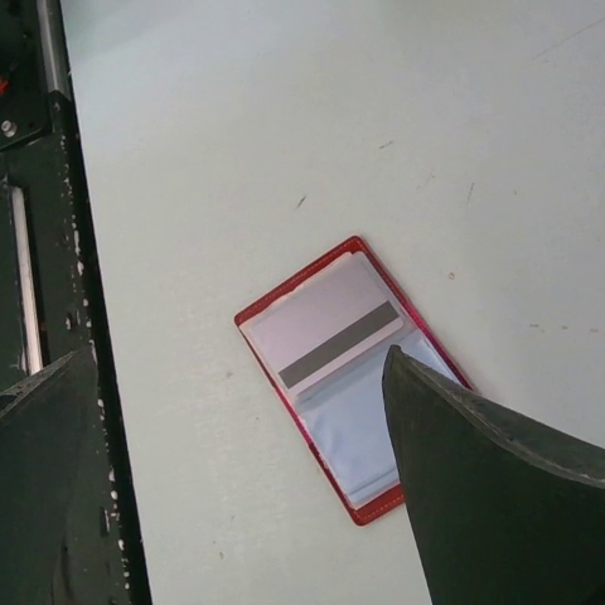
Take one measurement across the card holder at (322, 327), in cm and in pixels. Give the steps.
True size ~ 10.1 cm
Opposite edges: (295, 422), (430, 334)
Size in the image = sqrt((430 - 295)**2 + (422 - 334)**2) = 161 px
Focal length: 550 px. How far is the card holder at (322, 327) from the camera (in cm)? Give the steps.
Depth = focal length * true size / size in the image = 550 * 10.1 / 161 = 34.5 cm
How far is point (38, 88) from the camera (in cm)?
48.7
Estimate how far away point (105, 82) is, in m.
0.48
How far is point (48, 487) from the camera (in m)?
0.11
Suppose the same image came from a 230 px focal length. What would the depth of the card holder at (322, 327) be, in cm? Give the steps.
Depth = focal length * true size / size in the image = 230 * 10.1 / 161 = 14.4 cm
